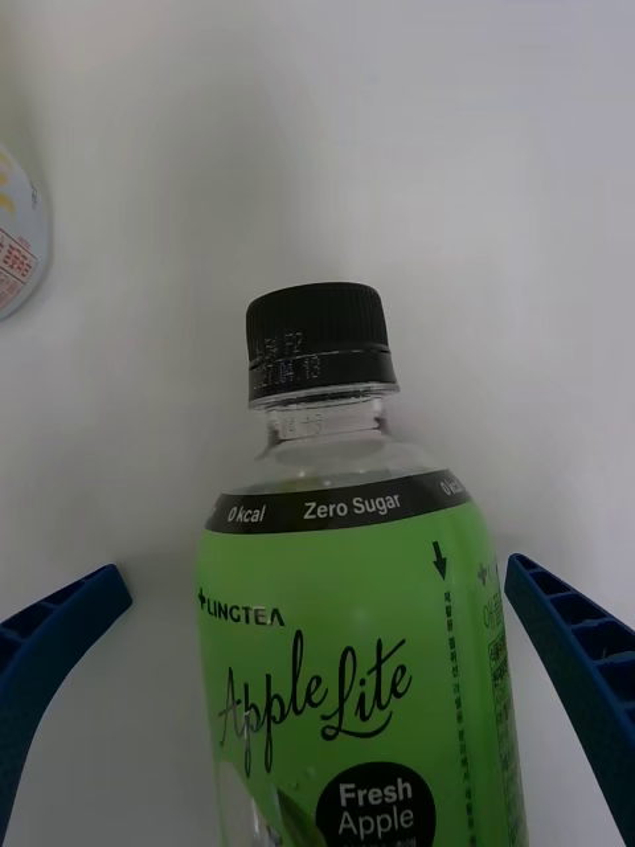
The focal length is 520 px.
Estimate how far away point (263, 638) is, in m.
0.085
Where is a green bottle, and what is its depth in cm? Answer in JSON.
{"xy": [349, 622], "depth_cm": 8.2}
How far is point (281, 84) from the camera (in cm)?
14.6
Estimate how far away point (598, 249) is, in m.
0.156
